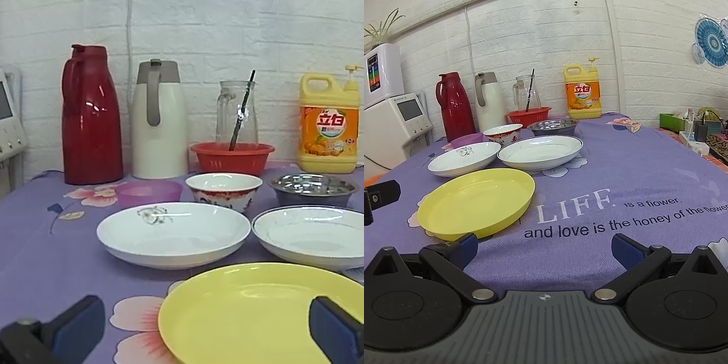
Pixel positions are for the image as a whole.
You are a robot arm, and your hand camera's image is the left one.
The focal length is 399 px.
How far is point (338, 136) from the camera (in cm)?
88.3
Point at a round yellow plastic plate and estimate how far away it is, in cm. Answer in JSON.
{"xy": [258, 326], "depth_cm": 31.2}
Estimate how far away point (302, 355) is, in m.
0.274
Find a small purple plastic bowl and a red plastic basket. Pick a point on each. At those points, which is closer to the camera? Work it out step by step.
Small purple plastic bowl: pixel (150, 193), depth: about 58.7 cm
Red plastic basket: pixel (231, 157), depth: about 80.1 cm
Comparison: 58.7 < 80.1
Closer to the camera: small purple plastic bowl
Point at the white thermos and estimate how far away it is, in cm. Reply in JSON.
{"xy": [158, 121], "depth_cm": 77.7}
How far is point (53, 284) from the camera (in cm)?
37.2
